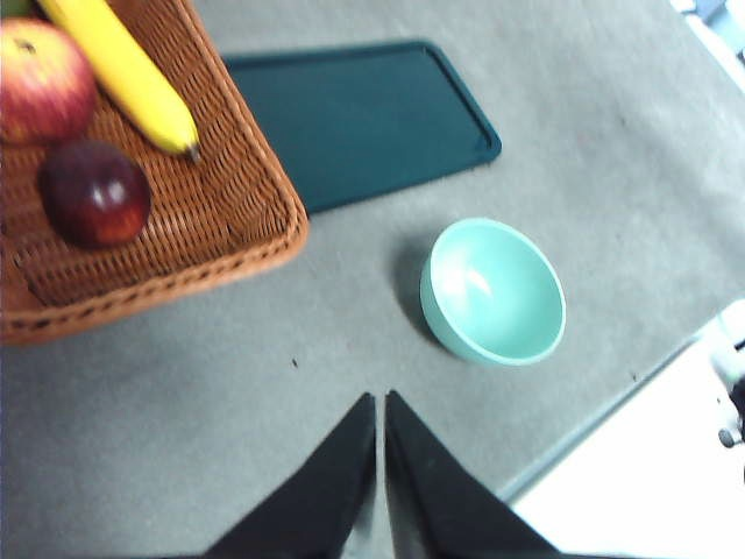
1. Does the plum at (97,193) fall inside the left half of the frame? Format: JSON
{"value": "yes"}
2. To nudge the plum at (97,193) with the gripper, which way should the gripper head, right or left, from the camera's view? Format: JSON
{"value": "left"}
